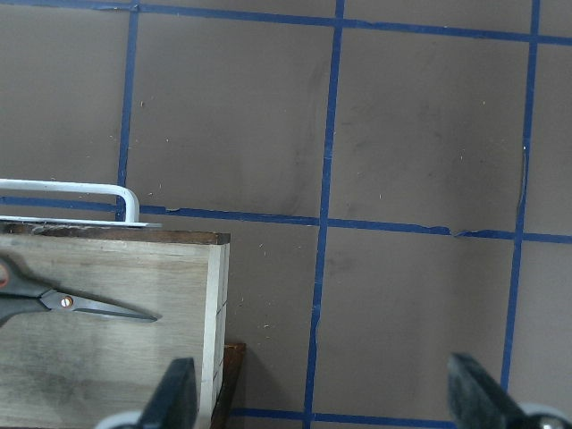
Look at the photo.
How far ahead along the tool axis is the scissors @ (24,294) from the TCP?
Approx. 19.9 centimeters.
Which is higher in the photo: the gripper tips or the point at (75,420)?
In the photo, the gripper tips appear higher than the point at (75,420).
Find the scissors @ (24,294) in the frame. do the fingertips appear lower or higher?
The fingertips are lower in the frame.
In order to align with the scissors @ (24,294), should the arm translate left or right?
From what I can see, left.
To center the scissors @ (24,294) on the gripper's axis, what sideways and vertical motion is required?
Move the gripper 24.6 centimeters left and 3.3 centimeters down.
